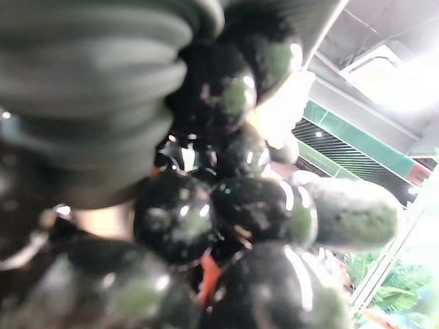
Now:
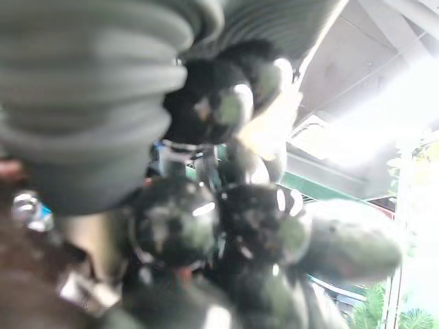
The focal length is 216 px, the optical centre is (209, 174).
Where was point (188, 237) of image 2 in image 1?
moved
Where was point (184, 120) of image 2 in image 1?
on the gripper
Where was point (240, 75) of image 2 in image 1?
moved
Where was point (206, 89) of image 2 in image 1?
moved
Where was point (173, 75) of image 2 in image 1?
on the gripper
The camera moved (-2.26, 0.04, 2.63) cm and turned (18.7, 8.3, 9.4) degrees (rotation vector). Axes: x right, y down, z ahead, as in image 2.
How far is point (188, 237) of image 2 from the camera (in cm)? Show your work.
In image 1: it moved, so can't triangulate
Estimated depth ≈ 8.2 cm
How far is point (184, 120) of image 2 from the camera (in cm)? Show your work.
In image 1: it moves with the camera, so can't triangulate
Estimated depth ≈ 7.3 cm
